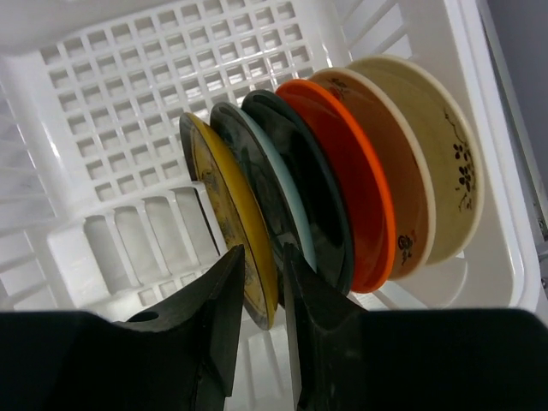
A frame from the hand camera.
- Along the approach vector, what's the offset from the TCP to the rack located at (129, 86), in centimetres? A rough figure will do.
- Roughly 18 centimetres.
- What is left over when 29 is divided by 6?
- Dividing 29 by 6 leaves a remainder of 5.
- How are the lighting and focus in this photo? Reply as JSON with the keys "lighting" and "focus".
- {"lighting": "dim", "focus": "slightly soft"}
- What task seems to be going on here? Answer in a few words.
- Handling plates in a dish rack
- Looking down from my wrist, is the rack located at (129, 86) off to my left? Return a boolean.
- True
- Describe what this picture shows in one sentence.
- A dark two-fingered gripper is held over a white plastic dish rack in which several colourful plates stand on edge in a row.
